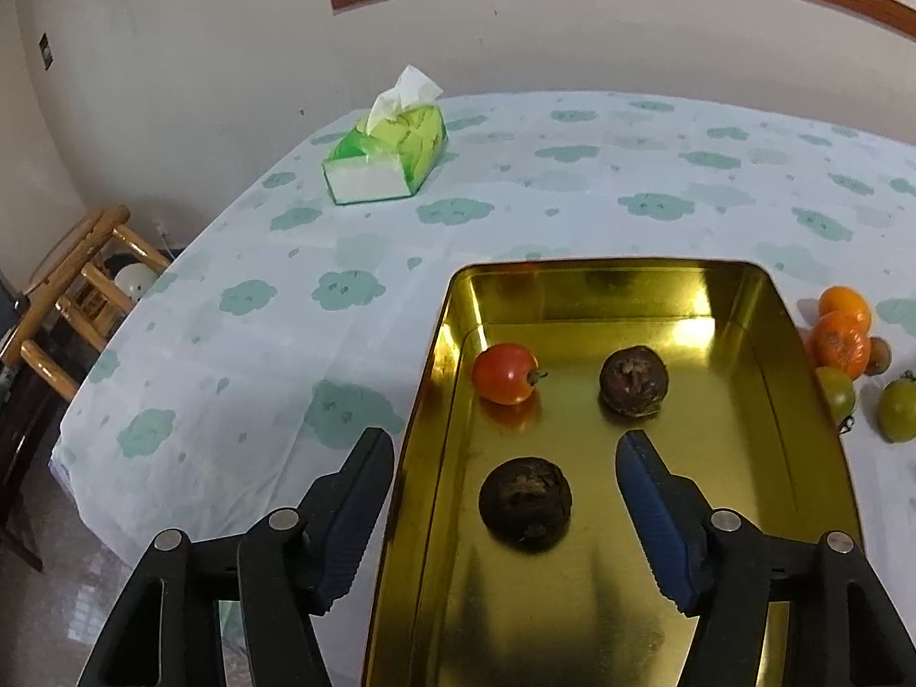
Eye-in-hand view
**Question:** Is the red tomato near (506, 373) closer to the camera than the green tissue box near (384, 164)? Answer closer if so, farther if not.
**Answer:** closer

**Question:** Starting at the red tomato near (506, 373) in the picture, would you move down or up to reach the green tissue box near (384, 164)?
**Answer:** up

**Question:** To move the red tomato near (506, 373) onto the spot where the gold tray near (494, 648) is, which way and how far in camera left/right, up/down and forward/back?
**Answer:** left 5 mm, then down 108 mm, then back 69 mm

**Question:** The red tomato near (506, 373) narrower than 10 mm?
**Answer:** no

